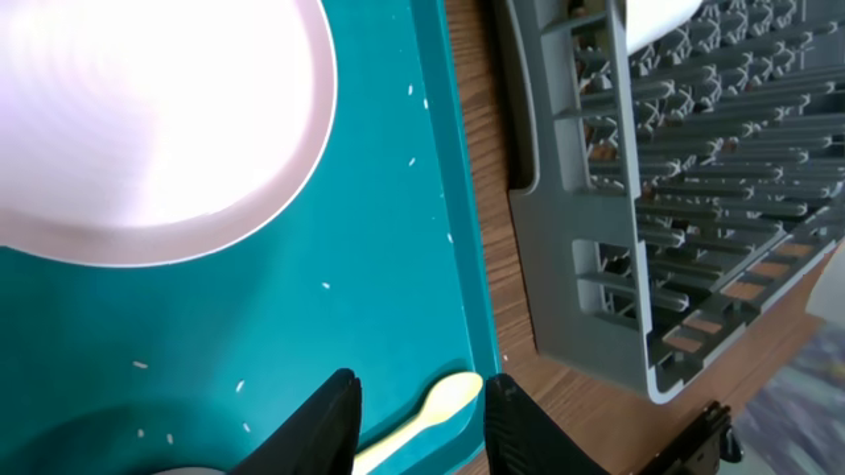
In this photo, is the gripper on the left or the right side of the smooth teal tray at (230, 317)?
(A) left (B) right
(B) right

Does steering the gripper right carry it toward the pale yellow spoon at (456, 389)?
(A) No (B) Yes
(B) Yes

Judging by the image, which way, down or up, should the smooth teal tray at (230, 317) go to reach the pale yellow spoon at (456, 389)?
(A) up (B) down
(B) down

